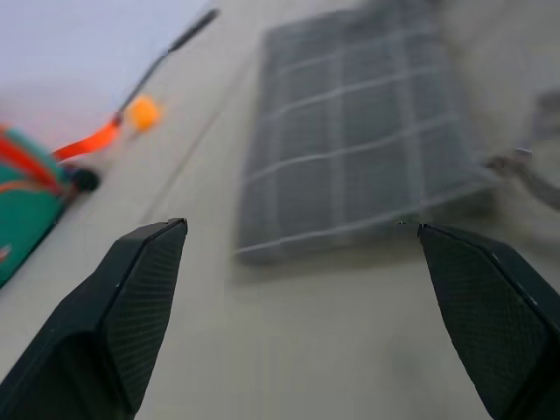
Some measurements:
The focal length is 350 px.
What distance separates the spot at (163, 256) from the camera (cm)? 8.1 cm
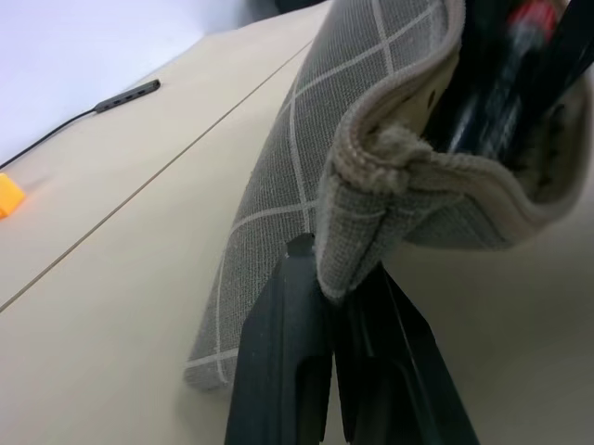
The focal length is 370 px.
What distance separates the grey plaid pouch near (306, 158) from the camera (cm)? 11.3 cm
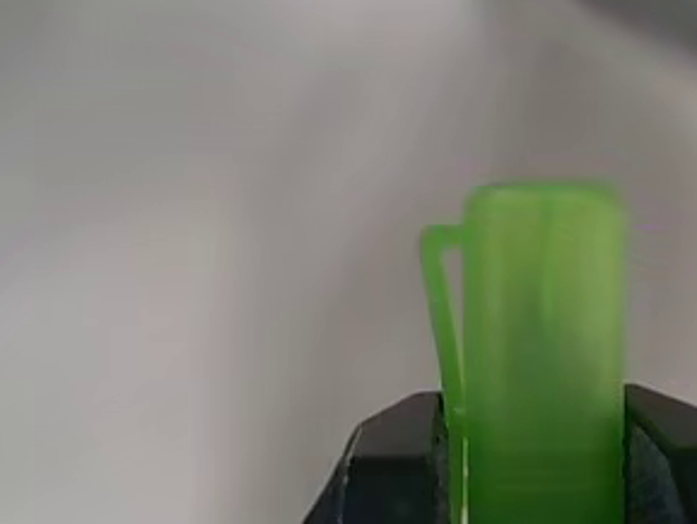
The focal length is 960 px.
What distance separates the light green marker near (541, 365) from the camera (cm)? 8.7 cm
